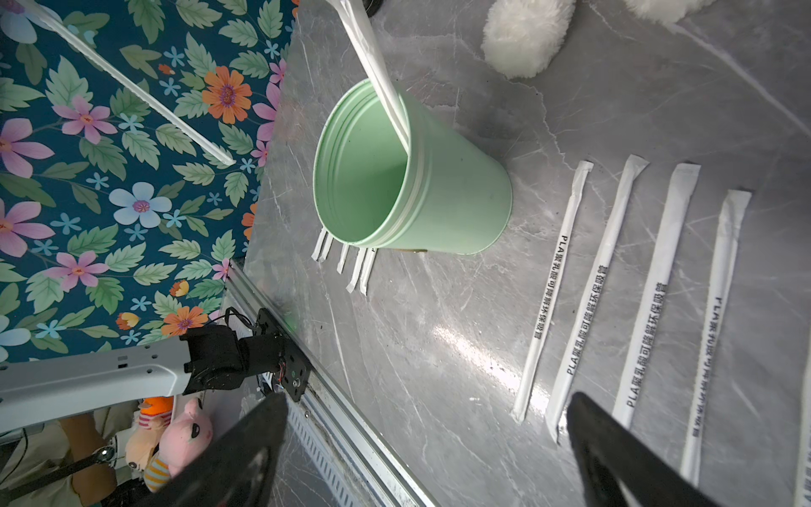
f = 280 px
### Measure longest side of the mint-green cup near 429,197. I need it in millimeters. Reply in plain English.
The estimated length of the mint-green cup near 429,197 is 182mm.

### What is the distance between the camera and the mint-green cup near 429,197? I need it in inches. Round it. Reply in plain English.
The depth of the mint-green cup near 429,197 is 7in.

